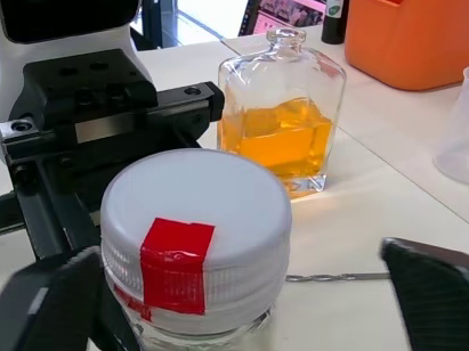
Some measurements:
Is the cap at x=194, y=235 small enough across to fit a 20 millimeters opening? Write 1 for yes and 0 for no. 0
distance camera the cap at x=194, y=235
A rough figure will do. Approximately 7 centimeters.
